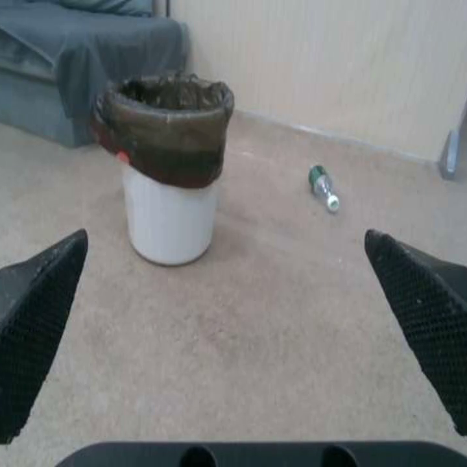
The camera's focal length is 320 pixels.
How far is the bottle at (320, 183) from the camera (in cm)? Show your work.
True size: about 14.6 cm
Opposite edges: (313, 166), (332, 212)
Size in the image = sqrt((332 - 313)^2 + (212 - 166)^2) = 50 px
Distance from the camera = focal length * true size / size in the image = 320 * 14.6 / 50 = 93.4 cm
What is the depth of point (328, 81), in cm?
145.0
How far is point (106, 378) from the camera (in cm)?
49.4
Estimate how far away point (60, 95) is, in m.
1.021
